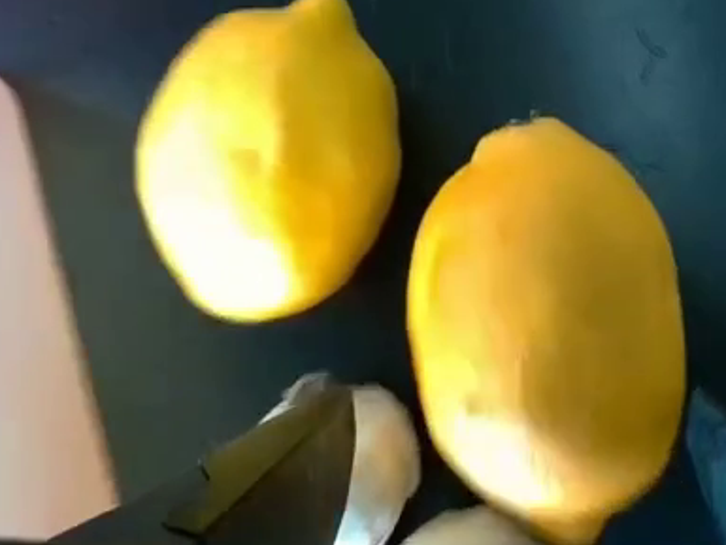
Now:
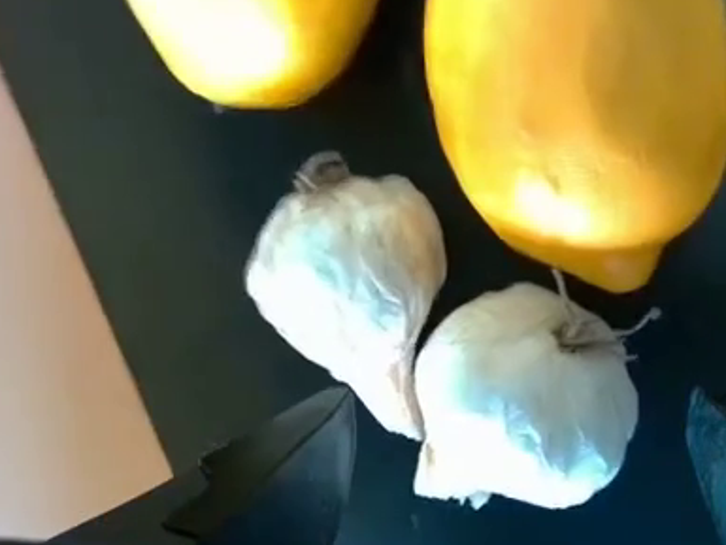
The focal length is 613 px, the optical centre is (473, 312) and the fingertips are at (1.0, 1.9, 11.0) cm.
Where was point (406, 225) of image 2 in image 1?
[379, 445]
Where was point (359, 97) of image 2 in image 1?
[356, 295]
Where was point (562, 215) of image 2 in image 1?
[513, 484]
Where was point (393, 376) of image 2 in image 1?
out of view
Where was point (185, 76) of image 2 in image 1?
[197, 301]
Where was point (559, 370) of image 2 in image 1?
out of view
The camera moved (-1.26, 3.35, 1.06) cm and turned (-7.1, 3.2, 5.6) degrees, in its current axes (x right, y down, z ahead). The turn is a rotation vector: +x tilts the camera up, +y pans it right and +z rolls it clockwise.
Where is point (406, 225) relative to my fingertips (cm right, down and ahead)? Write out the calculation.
Match in image 1: (379, 445)
Lens distortion: small
With the camera's turn undone = (379, 445) rotated by (7.1, -3.2, -5.6) degrees = (356, 378)
Parallax in y = 378 - 225 = 153 px
Pixels from centre = 378 - 312 = 66 px
Depth = (focal length · move down - pixels from centre · move ahead) / parallax = (613 · 3.35 - 66 · 1.06) / 153 = (2053.55 - 69.96) / 153 = 1983.59 / 153 = 13.0 cm
Right of the camera = (x - centre x) · depth / focal length = (406 - 473) · 13.0 / 613 = -1.4 cm
Down from the camera = (y - centre y) · depth / focal length = (225 - 312) · 13.0 / 613 = -1.8 cm
Offset = (right, down, depth) - fingertips = (-1.4, -1.8, 13.0) - (1.0, 1.9, 11.0) = (-2.4, -3.7, 2.0) cm
If I closed now, would that point be between the fingertips? no
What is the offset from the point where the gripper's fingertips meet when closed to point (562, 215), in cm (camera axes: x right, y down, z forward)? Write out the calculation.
Match in image 1: (513, 484)
Lens distortion: small
With the camera's turn undone = (513, 484) rotated by (7.1, -3.2, -5.6) degrees = (491, 401)
Parallax in y = 401 - 215 = 186 px
Pixels from centre = 401 - 312 = 89 px
Depth = (focal length · move down - pixels from centre · move ahead) / parallax = (613 · 3.35 - 89 · 1.06) / 186 = (2053.55 - 94.34) / 186 = 1959.21 / 186 = 10.5 cm
Right of the camera = (x - centre x) · depth / focal length = (562 - 473) · 10.5 / 613 = 1.5 cm
Down from the camera = (y - centre y) · depth / focal length = (215 - 312) · 10.5 / 613 = -1.7 cm
Offset = (right, down, depth) - fingertips = (1.5, -1.7, 10.5) - (1.0, 1.9, 11.0) = (0.5, -3.6, -0.5) cm
If I closed now, would that point be between the fingertips? no
